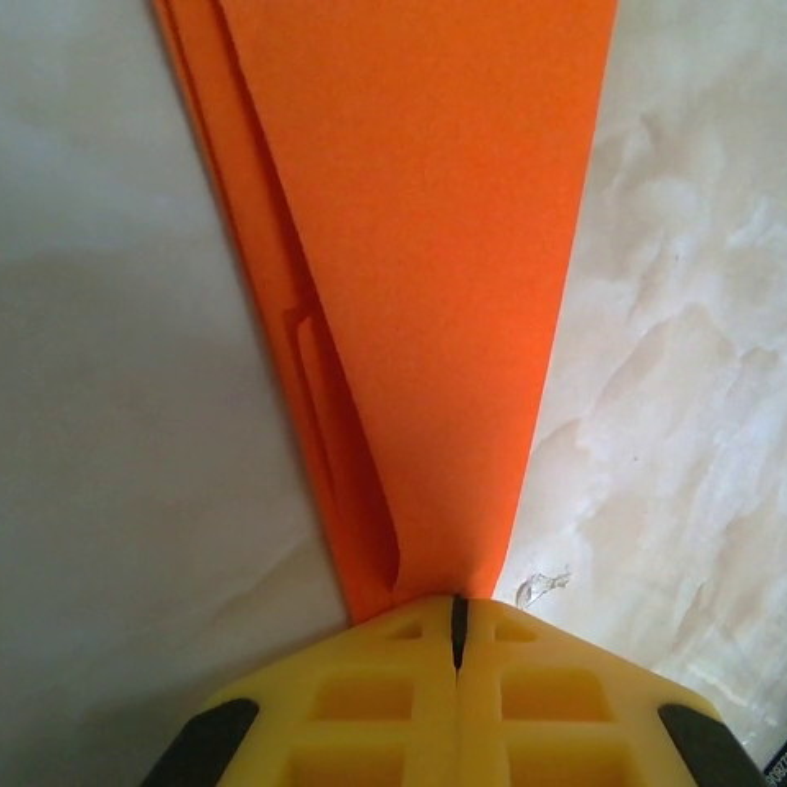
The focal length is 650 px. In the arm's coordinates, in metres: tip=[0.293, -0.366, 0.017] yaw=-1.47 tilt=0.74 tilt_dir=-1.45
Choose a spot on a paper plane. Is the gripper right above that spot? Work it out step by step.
Paper plane: at (430, 248)
Where the gripper would land: (445, 622)
Error right in the image ≈ -0.005 m
Error up in the image ≈ 0.057 m
Image right, in the arm's axes = (cos(yaw), sin(yaw)) = (cos(-1.47), sin(-1.47)) = (0.101, -0.995)
Image up, in the arm's axes = (-sin(yaw), cos(yaw)) = (0.995, 0.101)
Move = error right × image right + error up × image up = -0.005 × (0.101, -0.995) + 0.057 × (0.995, 0.101) = (0.056, 0.011) m
New position = tip + move = (0.293, -0.366) + (0.056, 0.011) = (0.349, -0.355) m
Length of the move = √(0.056² + 0.011²) = 0.057 m
Lined up (within 0.02 m)? 0.057 ≥ 0.02, so no
